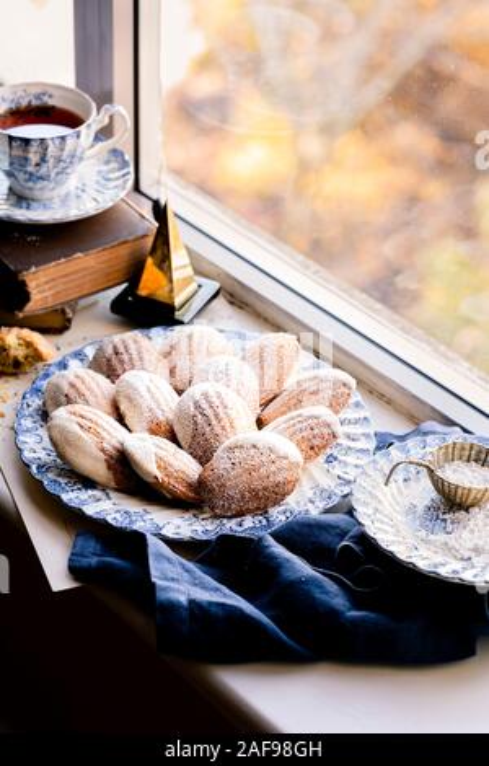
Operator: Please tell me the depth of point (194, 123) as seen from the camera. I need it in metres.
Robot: around 1.73 meters
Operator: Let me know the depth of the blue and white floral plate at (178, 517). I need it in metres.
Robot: around 1.38 meters
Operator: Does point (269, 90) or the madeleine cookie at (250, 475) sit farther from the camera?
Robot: point (269, 90)
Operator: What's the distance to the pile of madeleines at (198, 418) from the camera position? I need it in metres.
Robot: around 1.41 meters
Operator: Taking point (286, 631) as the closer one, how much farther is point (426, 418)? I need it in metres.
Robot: around 0.22 meters
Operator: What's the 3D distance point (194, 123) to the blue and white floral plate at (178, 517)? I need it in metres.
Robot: around 0.48 meters
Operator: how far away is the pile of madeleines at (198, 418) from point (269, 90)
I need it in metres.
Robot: around 0.36 meters
